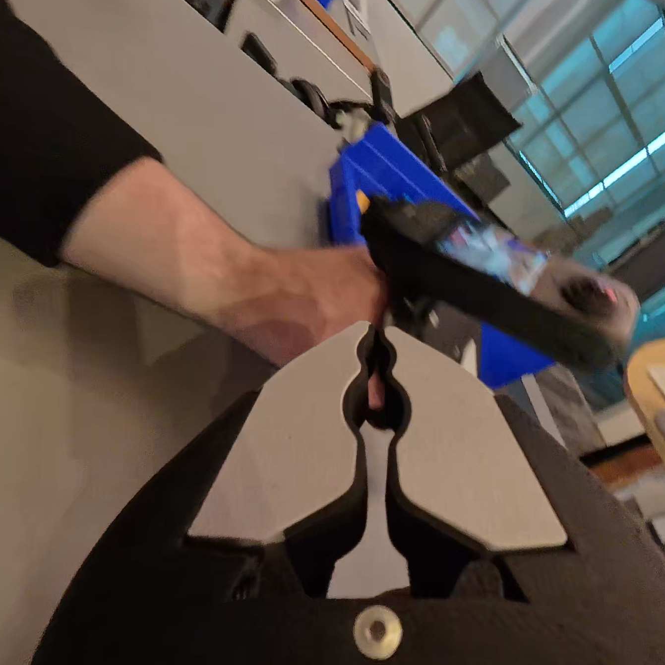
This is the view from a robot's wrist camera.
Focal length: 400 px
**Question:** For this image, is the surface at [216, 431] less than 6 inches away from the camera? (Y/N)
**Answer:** Y.

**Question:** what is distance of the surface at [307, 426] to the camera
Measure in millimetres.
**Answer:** The surface at [307, 426] sits about 87 millimetres away.

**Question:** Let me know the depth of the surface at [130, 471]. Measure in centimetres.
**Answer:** The camera is 18.9 centimetres from the surface at [130, 471].

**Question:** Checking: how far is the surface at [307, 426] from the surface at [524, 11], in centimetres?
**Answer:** Close to 601.1 centimetres.

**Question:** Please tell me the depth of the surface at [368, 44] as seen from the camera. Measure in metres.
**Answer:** Its depth is about 1.851 metres.

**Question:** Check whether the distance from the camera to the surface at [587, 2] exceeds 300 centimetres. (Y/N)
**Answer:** Y.

